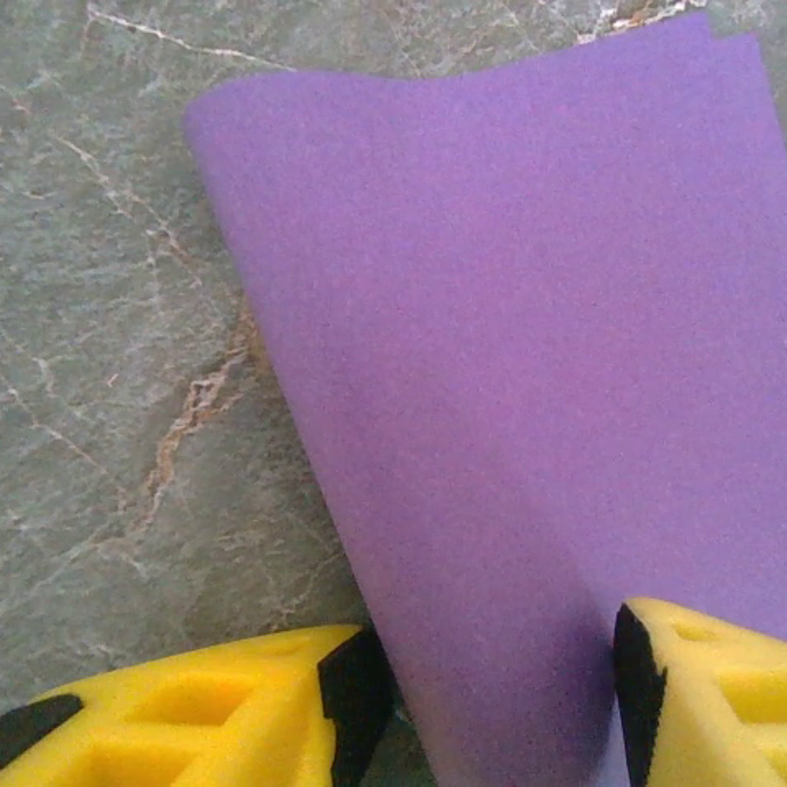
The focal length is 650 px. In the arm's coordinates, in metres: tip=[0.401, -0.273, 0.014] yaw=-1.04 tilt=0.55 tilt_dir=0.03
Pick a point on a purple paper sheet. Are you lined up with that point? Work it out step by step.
Purple paper sheet: pixel (533, 286)
Going straight down, the gripper lands at: (474, 633)
Gap right in the image ~ 0.009 m
Gap up in the image ~ 0.051 m
Image right, in the arm's axes = (cos(yaw), sin(yaw)) = (cos(-1.04), sin(-1.04)) = (0.506, -0.862)
Image up, in the arm's axes = (-sin(yaw), cos(yaw)) = (0.862, 0.506)
Move = gap right * image right + gap up * image up = 0.009 * (0.506, -0.862) + 0.051 * (0.862, 0.506) = (0.049, 0.018) m
New position = tip + move = (0.401, -0.273) + (0.049, 0.018) = (0.450, -0.255) m
Distance to move = sqrt(0.049**2 + 0.018**2) = 0.052 m
Lined up (within 0.02 m)? 0.052 >= 0.02, so no
